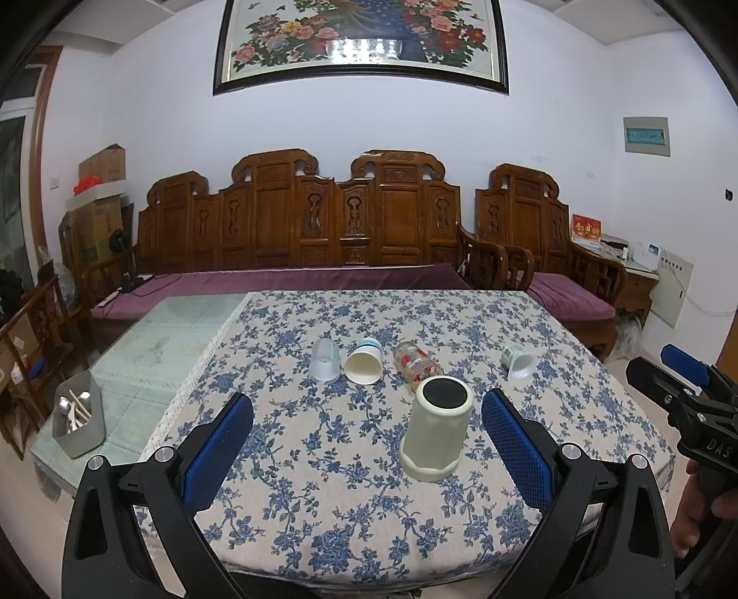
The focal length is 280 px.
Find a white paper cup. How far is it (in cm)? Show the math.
Pixel: (364, 362)
Opposite edges: (344, 361), (382, 361)
Apparent size = 382 - 344 = 38 px
Physical size: about 7.0 cm
Distance from the camera = focal length * physical size / apparent size = 280 * 7.0 / 38 = 51.6 cm
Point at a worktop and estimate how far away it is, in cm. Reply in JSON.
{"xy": [461, 520], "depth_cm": 27.5}
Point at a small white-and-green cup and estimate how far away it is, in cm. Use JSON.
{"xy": [520, 362], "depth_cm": 51.3}
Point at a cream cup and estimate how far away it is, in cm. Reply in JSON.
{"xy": [437, 428], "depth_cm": 29.4}
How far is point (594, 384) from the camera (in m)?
0.477
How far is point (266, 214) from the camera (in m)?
1.477
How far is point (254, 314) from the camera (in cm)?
75.1
